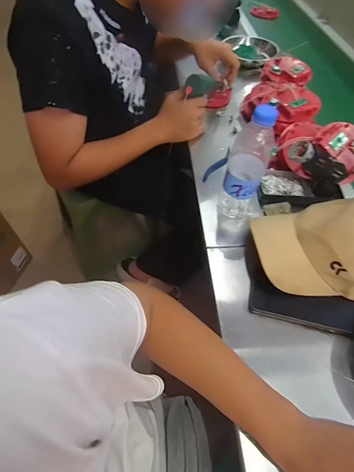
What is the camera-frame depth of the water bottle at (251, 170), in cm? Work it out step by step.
Edges: (264, 104), (225, 221)
True span across the line of sight ≈ 21.1 cm
Apparent span = √((264 − 225)² + (221 − 104)²) = 123 px
Focal length ≈ 280 px
Depth = focal length × true span / apparent span = 280 × 21.1 / 123 = 48.0 cm
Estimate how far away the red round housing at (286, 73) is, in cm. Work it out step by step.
Edges: (262, 68), (312, 76)
True span across the line of sight ≈ 13.6 cm
Apparent span = √((312 − 262)² + (76 − 68)²) = 51 px
Depth = focal length × true span / apparent span = 280 × 13.6 / 51 = 74.7 cm
